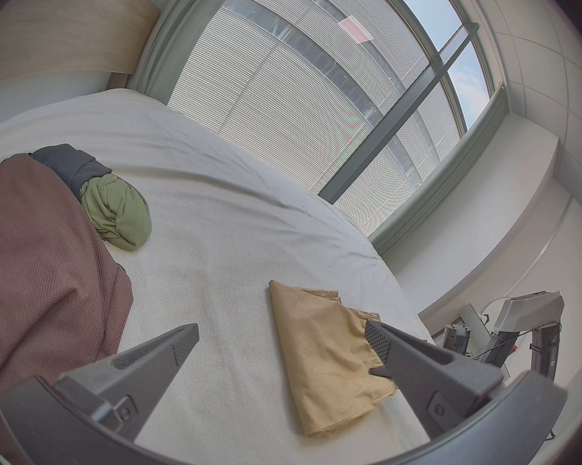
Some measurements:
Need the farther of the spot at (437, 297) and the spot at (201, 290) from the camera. Of the two, the spot at (437, 297) and the spot at (201, 290), the farther is the spot at (437, 297).
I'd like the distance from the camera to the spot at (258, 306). In camera coordinates, the spot at (258, 306) has a depth of 28.0 cm.
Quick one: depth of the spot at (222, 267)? From the viewpoint of this photo, the spot at (222, 267) is 28.7 cm away.
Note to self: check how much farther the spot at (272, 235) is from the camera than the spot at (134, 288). The front-to-back separation from the spot at (134, 288) back to the spot at (272, 235) is 30.0 cm.
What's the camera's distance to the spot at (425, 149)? The camera is separated from the spot at (425, 149) by 137.4 cm.
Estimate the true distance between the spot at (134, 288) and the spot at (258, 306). The 3D distance between the spot at (134, 288) and the spot at (258, 306) comes to 18.8 cm.
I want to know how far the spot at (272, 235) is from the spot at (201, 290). As the crow flies, the spot at (272, 235) to the spot at (201, 290) is 26.0 cm.
